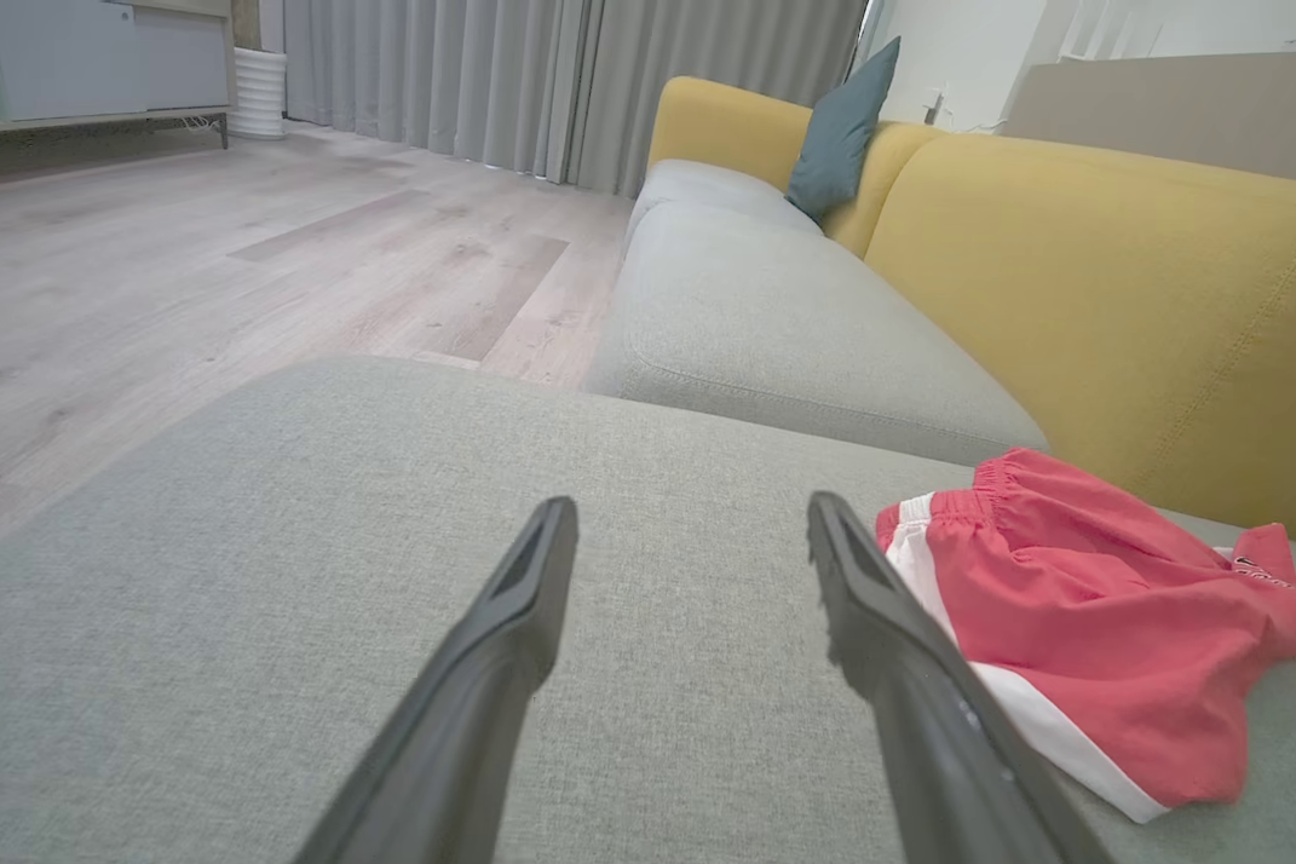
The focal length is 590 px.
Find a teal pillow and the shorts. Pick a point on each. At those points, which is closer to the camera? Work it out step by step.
Teal pillow: at (839, 134), depth ≈ 171.4 cm
Shorts: at (1100, 629), depth ≈ 25.5 cm
Depths: 25.5 < 171.4
Closer: shorts
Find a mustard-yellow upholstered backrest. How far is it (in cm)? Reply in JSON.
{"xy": [1186, 315], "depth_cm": 61.4}
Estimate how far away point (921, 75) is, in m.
2.224
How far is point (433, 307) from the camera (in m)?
1.444
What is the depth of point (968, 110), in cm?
181.4
